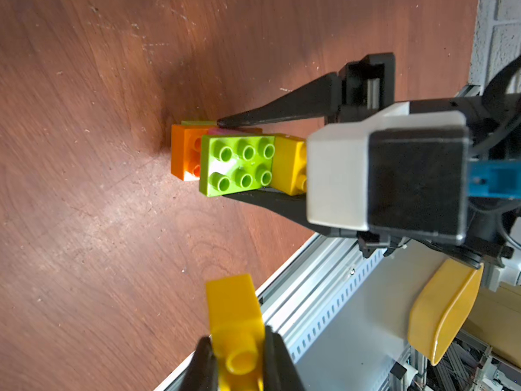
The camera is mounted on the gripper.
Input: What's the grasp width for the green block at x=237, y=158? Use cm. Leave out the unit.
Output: 3.2
